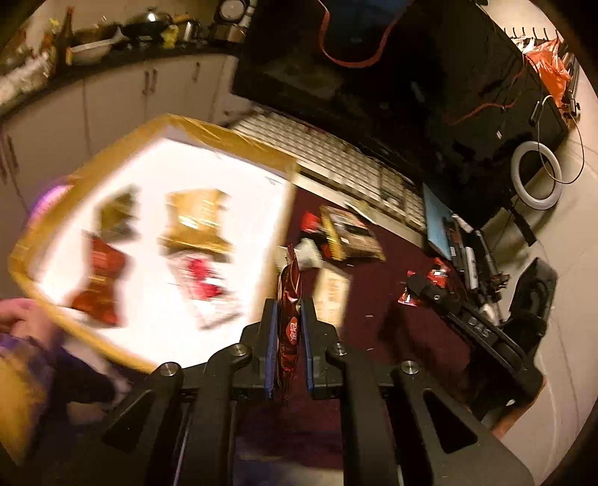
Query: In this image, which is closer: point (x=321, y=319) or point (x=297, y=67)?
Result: point (x=321, y=319)
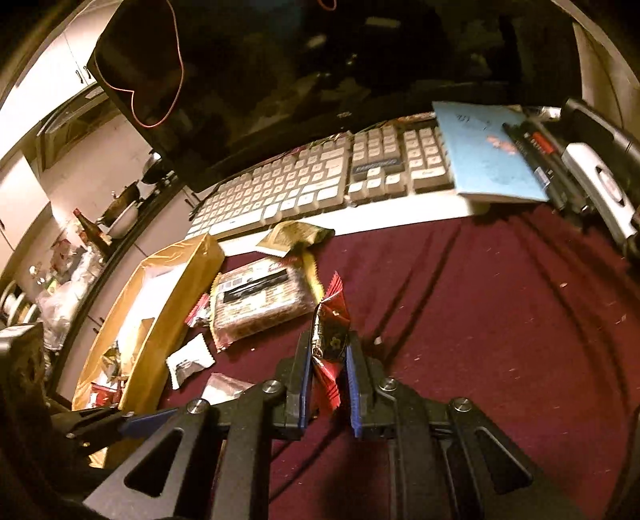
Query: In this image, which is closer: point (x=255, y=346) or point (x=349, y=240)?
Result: point (x=255, y=346)
